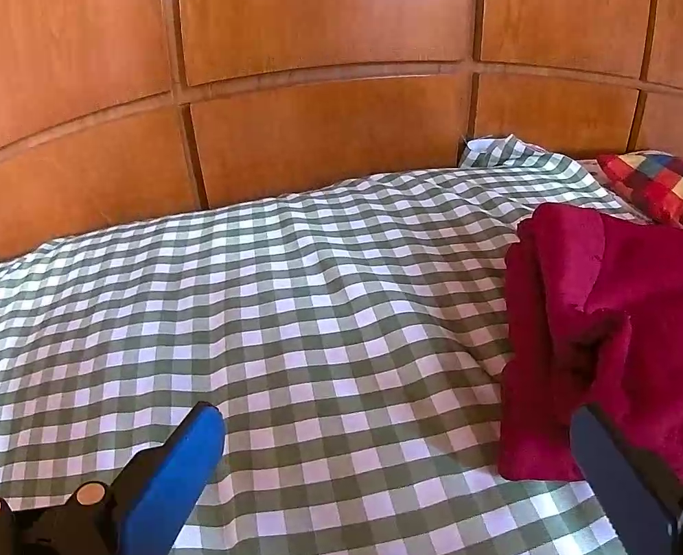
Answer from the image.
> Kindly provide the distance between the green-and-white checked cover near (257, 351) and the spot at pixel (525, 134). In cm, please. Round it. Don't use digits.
fifty-five centimetres
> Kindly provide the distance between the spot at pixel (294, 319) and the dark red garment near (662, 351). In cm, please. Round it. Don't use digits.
twenty-six centimetres
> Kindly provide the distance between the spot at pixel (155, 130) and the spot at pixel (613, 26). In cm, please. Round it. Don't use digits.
seventy-three centimetres
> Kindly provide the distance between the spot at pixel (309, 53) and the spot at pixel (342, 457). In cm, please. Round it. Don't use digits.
forty-five centimetres
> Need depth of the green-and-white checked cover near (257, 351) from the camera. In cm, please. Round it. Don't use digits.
thirty centimetres
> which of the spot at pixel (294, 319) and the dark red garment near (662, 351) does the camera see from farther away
the spot at pixel (294, 319)
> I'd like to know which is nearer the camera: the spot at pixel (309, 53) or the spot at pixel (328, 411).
the spot at pixel (328, 411)
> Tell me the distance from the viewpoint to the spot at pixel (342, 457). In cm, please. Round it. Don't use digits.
twenty-three centimetres
